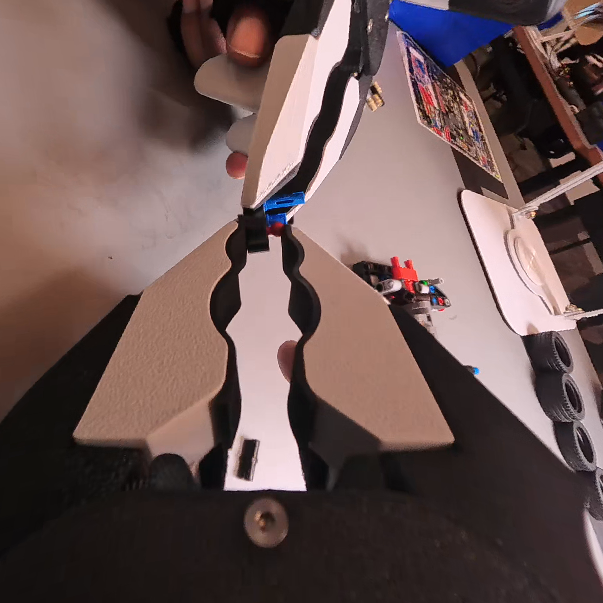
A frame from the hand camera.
ok so point x=499, y=83 and point x=150, y=391, which one is further away from the camera in this shot
=> point x=499, y=83
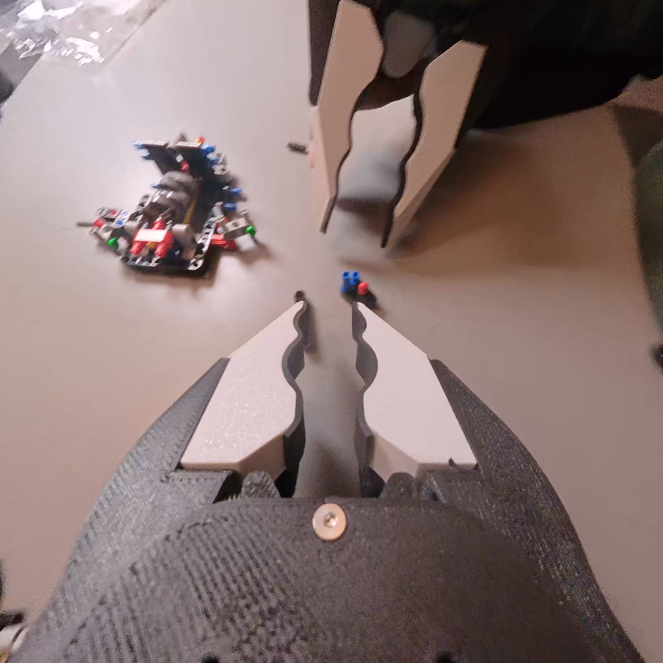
ok so point x=239, y=322 and point x=312, y=628, which one is further away from the camera in this shot
=> point x=239, y=322
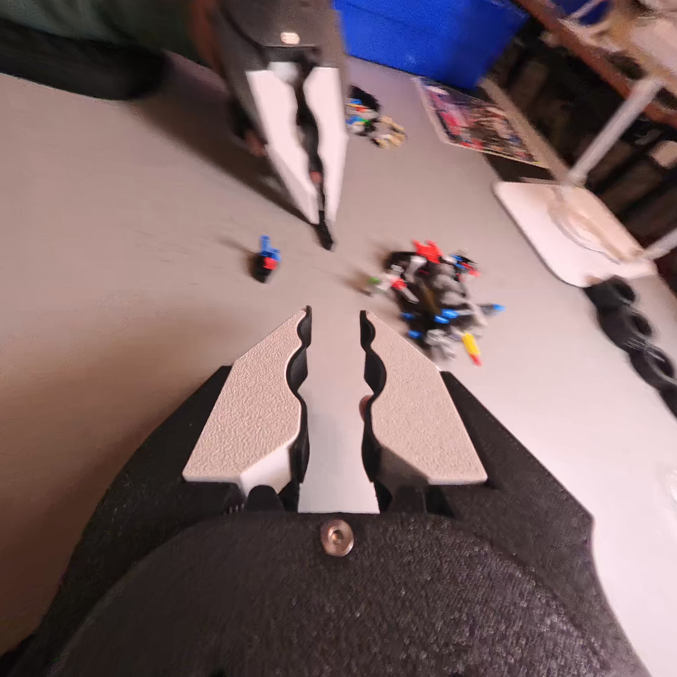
ok so point x=198, y=251 and point x=274, y=401, which one is further away from the camera in this shot
=> point x=198, y=251
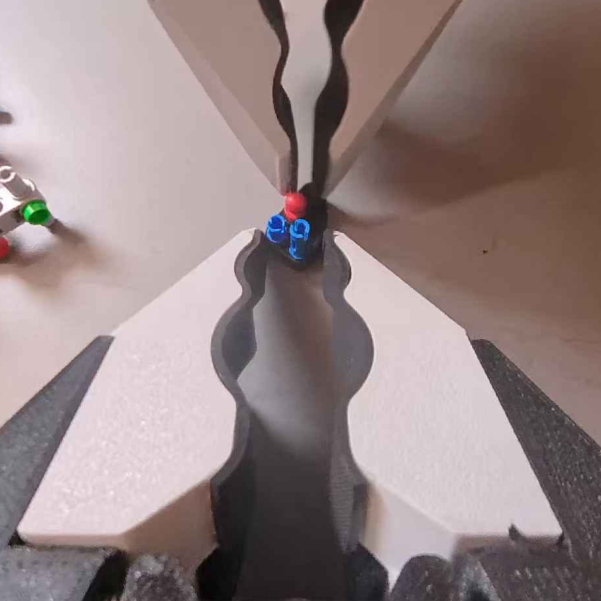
ok so point x=33, y=16 and point x=294, y=490, which one is further away from the camera in this shot
=> point x=33, y=16
